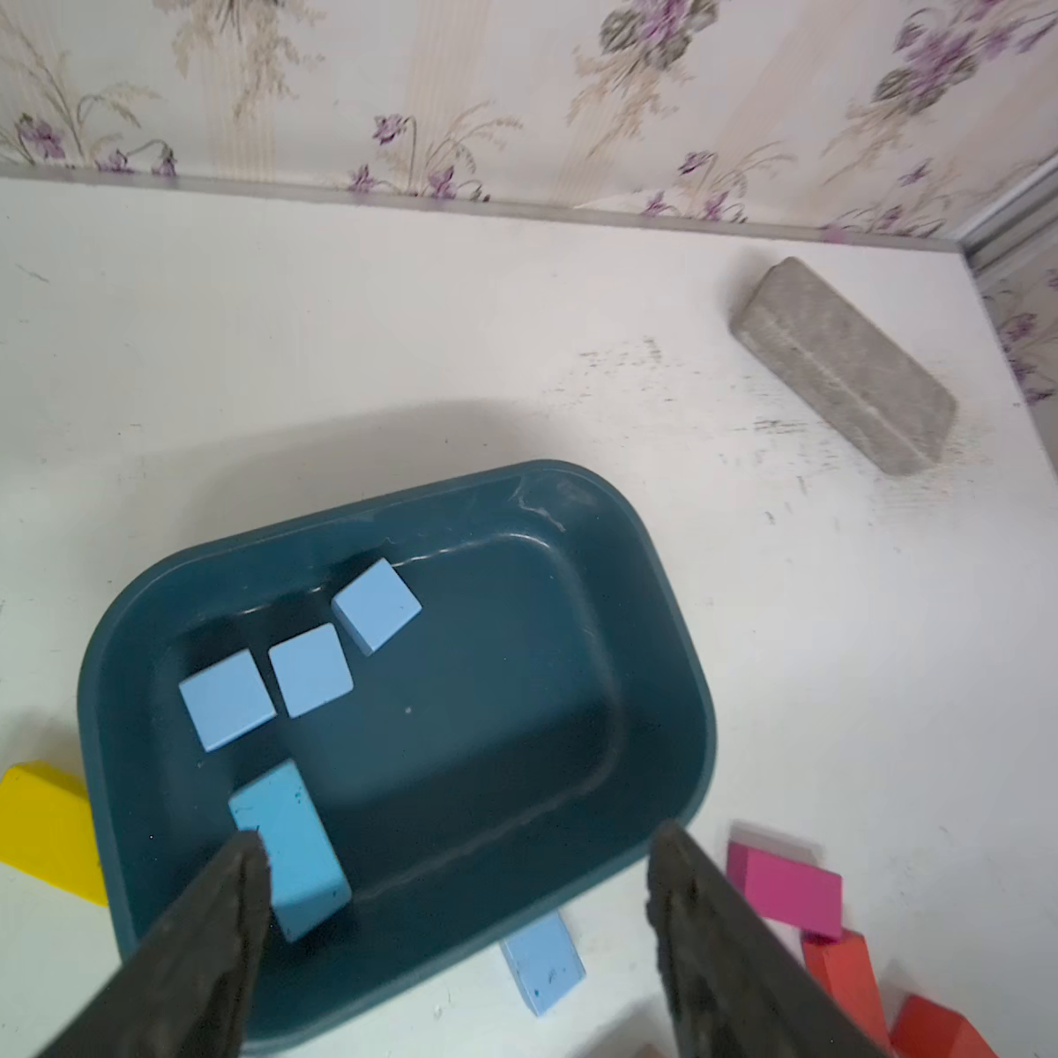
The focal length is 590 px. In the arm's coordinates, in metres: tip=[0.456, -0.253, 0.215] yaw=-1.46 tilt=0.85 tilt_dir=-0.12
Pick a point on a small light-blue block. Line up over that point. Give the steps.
Small light-blue block: pixel (271, 806)
Spot straight below the gripper: (356, 789)
Error right in the image ≈ -0.037 m
Error up in the image ≈ -0.004 m
Image right, in the arm's axes = (cos(yaw), sin(yaw)) = (cos(-1.46), sin(-1.46)) = (0.111, -0.994)
Image up, in the arm's axes = (-sin(yaw), cos(yaw)) = (0.994, 0.111)
Move = error right × image right + error up × image up = -0.037 × (0.111, -0.994) + (-0.004) × (0.994, 0.111) = (-0.008, 0.036) m
New position = tip + move = (0.456, -0.253) + (-0.008, 0.036) = (0.448, -0.217) m
Length of the move = √((-0.008)² + 0.036²) = 0.037 m
Lined up to begin with (within 0.02 m)? 0.037 ≥ 0.02, so no
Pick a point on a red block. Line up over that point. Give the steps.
Red block: pixel (840, 964)
Spot straight below the gripper: (356, 789)
Error right in the image ≈ 0.249 m
Error up in the image ≈ -0.081 m
Image right, in the arm's axes = (cos(yaw), sin(yaw)) = (cos(-1.46), sin(-1.46)) = (0.111, -0.994)
Image up, in the arm's axes = (-sin(yaw), cos(yaw)) = (0.994, 0.111)
Move = error right × image right + error up × image up = 0.249 × (0.111, -0.994) + (-0.081) × (0.994, 0.111) = (-0.053, -0.256) m
New position = tip + move = (0.456, -0.253) + (-0.053, -0.256) = (0.403, -0.509) m
Length of the move = √((-0.053)² + (-0.256)²) = 0.261 m
Lined up to begin with (within 0.02 m)? 0.261 ≥ 0.02, so no
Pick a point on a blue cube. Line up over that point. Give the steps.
Blue cube: pixel (229, 703)
Spot straight below the gripper: (356, 789)
Error right in the image ≈ -0.058 m
Error up in the image ≈ 0.034 m
Image right, in the arm's axes = (cos(yaw), sin(yaw)) = (cos(-1.46), sin(-1.46)) = (0.111, -0.994)
Image up, in the arm's axes = (-sin(yaw), cos(yaw)) = (0.994, 0.111)
Move = error right × image right + error up × image up = -0.058 × (0.111, -0.994) + 0.034 × (0.994, 0.111) = (0.027, 0.061) m
New position = tip + move = (0.456, -0.253) + (0.027, 0.061) = (0.483, -0.192) m
Length of the move = √(0.027² + 0.061²) = 0.067 m
Lined up to begin with (within 0.02 m)? 0.067 ≥ 0.02, so no
